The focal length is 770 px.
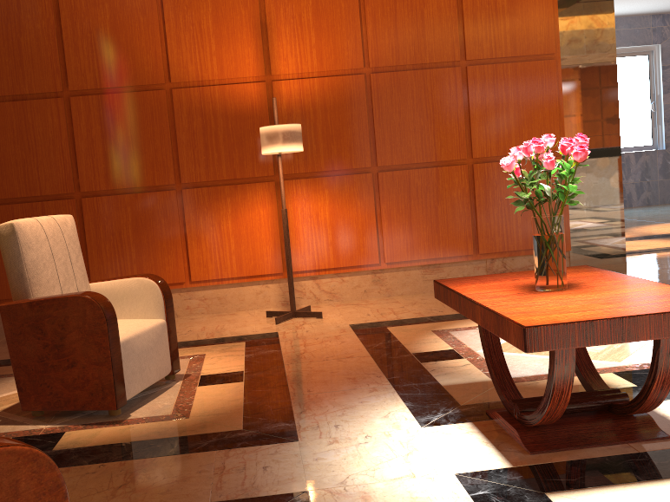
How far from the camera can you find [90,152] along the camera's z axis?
606 centimetres

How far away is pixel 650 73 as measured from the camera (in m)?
14.4

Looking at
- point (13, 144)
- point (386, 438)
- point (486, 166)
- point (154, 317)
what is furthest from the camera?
point (486, 166)

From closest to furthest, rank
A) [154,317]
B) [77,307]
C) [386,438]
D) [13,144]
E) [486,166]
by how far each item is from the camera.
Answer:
[386,438] → [77,307] → [154,317] → [13,144] → [486,166]

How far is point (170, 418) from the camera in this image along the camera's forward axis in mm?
3520

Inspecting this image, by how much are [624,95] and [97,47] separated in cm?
1117

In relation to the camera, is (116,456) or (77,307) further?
(77,307)

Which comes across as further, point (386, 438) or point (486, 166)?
point (486, 166)

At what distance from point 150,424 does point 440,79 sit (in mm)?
3983

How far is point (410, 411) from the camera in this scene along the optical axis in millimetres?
3352

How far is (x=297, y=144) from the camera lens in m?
5.43

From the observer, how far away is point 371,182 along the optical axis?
20.8 ft

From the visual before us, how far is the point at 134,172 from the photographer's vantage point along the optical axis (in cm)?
611

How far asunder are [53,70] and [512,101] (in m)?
3.70

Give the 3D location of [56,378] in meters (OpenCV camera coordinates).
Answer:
(-1.32, 0.61, 3.61)

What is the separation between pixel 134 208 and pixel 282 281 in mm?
1340

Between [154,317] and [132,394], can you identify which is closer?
[132,394]

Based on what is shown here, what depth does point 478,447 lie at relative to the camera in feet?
9.37

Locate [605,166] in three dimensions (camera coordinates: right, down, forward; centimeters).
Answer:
(228, -72, 657)

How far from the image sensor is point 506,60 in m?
6.38

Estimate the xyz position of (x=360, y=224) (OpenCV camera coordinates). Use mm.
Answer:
(210, -221, 6348)

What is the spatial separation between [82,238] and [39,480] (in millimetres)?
4928

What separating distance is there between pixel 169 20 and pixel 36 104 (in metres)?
1.24
